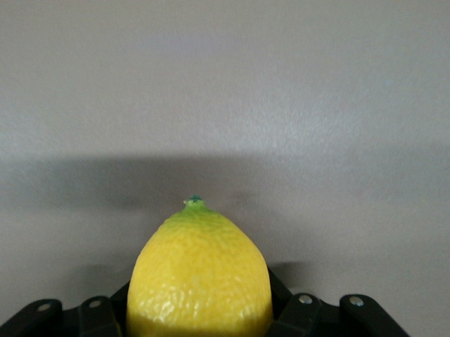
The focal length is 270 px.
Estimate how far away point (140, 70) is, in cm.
14.9
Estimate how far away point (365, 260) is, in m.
0.15
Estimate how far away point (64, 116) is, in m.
0.15
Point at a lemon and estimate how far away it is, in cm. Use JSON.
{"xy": [200, 283], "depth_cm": 10.0}
